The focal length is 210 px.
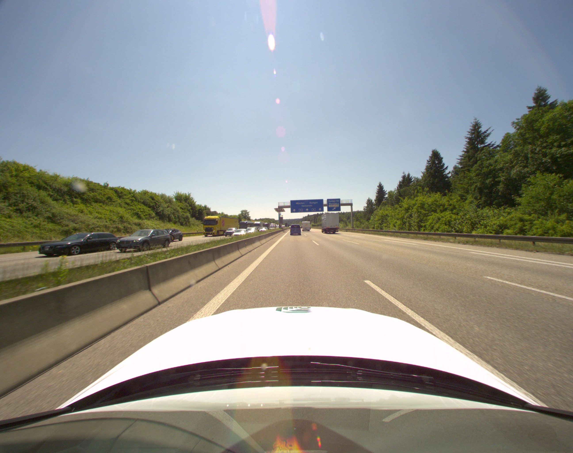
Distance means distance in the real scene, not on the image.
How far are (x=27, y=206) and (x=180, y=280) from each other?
30.3 metres

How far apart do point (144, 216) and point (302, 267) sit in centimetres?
4374

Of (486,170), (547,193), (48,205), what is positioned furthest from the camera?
(486,170)

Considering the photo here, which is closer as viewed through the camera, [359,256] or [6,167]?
[359,256]

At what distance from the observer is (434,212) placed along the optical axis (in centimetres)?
2690

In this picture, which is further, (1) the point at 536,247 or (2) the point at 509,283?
(1) the point at 536,247

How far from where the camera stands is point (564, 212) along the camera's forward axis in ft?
53.2

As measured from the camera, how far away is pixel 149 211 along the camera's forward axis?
4352 cm

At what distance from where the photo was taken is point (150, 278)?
4.32 m

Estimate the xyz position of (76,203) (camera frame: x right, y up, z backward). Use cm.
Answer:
(-2993, 304, -2992)

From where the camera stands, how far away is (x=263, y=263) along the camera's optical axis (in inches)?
342

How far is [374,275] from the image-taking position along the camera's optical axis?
6.26m

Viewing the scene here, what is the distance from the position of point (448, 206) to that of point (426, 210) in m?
2.48

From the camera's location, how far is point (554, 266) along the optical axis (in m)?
6.97

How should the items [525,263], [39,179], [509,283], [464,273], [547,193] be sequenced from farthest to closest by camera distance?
[39,179], [547,193], [525,263], [464,273], [509,283]

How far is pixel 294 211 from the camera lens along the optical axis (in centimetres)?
6002

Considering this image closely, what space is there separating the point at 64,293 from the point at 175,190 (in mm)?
64685

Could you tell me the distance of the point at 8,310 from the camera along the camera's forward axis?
217cm

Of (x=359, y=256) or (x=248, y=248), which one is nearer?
(x=359, y=256)

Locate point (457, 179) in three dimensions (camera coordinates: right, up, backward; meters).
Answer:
(51.09, 13.86, -65.69)

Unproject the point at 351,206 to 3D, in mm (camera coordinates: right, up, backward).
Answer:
(17181, 5306, -60165)

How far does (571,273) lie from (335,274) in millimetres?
6646

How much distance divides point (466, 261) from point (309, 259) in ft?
19.9
